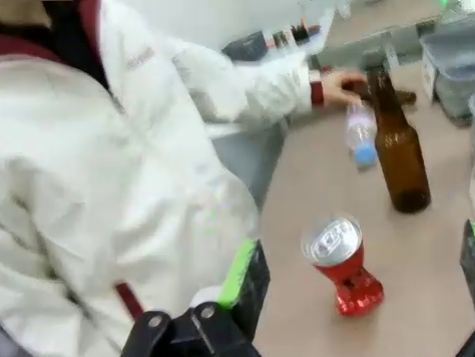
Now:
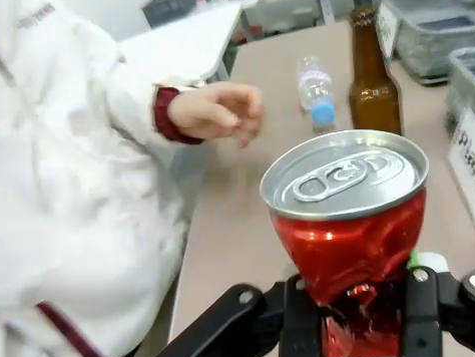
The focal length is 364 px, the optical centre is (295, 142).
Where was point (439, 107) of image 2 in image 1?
[469, 147]
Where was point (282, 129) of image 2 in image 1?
[332, 170]
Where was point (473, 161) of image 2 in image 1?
out of view
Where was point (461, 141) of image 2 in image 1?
out of view
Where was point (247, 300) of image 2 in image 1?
on the gripper
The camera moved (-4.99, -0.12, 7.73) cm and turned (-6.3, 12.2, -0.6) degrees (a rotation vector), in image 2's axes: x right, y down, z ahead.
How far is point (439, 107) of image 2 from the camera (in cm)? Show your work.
Match in image 1: (469, 147)
Lens distortion: too large to triangulate
Estimated depth ~ 48.1 cm
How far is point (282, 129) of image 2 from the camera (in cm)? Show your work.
Match in image 1: (332, 170)
Lens distortion: small
Without the rotation = (332, 170) rotated by (6.3, -12.2, 0.6) degrees = (254, 130)
Disparity in x = 254 - 282 = -28 px
Pixels from centre = 254 - 295 = -41 px
Depth = (focal length * move right - pixels from centre * move ahead) / disparity = (364 * (-4.99) - (-41) * 7.73) / (-28) = (-1816.36 - (-316.93)) / (-28) = -1499.43 / (-28) = 53.6 cm
